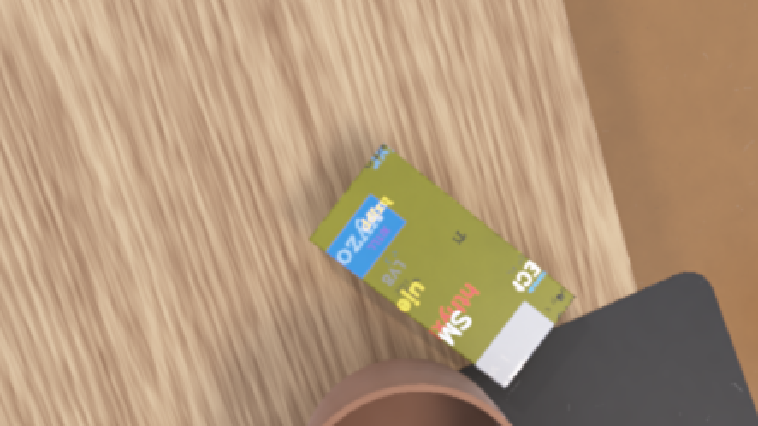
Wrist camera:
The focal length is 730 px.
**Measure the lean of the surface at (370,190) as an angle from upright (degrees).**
90

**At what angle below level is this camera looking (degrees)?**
87

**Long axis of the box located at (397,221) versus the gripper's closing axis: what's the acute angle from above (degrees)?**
36

